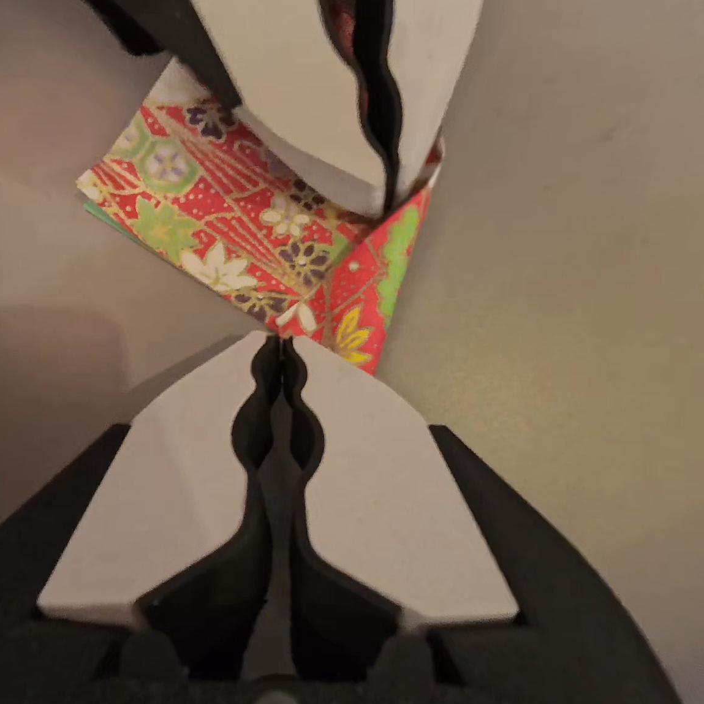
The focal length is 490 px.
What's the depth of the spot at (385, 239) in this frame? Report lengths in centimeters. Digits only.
14.3
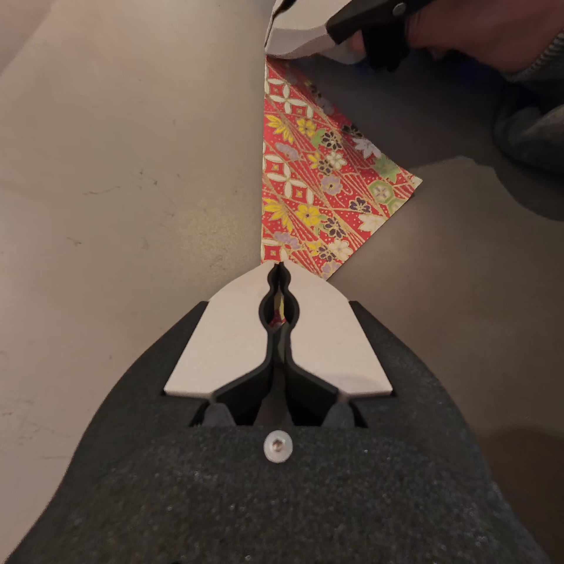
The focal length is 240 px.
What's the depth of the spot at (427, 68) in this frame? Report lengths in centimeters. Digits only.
18.3
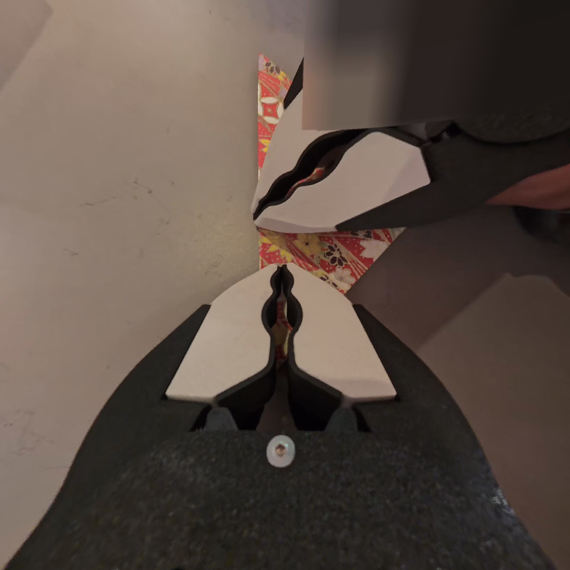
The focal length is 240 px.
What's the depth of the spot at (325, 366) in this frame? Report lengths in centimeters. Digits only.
7.1
